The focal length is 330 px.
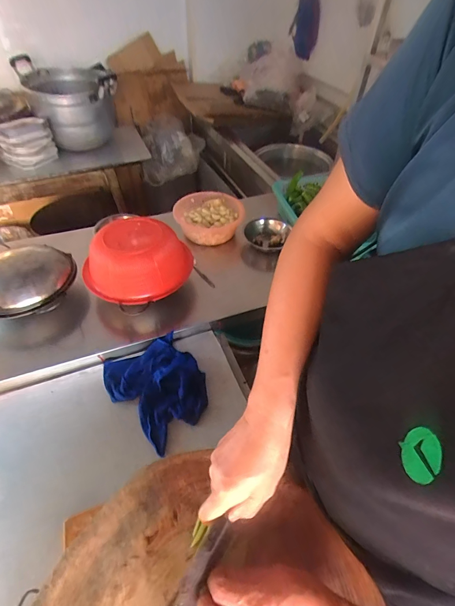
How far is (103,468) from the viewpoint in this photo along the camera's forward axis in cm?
57.8

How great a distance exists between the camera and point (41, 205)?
5.021ft

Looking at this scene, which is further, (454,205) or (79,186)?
(79,186)

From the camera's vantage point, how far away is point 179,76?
1.406 metres

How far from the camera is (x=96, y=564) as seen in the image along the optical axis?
0.394m

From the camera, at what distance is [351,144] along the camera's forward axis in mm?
321

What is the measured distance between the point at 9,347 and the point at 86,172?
0.830 m

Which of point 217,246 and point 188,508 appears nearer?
point 188,508

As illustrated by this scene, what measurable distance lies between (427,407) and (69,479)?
1.855 feet

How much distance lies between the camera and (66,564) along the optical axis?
1.280 ft

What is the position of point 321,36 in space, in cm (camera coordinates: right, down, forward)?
(35.4, -100.6, 124.6)

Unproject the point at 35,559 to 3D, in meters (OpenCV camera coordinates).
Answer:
(-0.285, 0.380, 0.489)

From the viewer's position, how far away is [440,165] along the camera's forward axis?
0.224 m

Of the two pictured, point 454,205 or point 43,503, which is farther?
point 43,503

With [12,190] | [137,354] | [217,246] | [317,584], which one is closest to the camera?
[317,584]

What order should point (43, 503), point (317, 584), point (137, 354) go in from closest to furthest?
point (317, 584) < point (43, 503) < point (137, 354)

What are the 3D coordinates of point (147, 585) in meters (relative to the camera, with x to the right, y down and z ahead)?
(-0.093, 0.329, 0.384)

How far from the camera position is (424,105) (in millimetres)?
235

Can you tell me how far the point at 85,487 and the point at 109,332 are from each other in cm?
32.6

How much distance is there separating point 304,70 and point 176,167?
0.671 meters

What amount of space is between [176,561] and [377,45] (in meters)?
1.108

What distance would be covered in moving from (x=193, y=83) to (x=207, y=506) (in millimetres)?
1561

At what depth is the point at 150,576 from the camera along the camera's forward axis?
15.33 inches
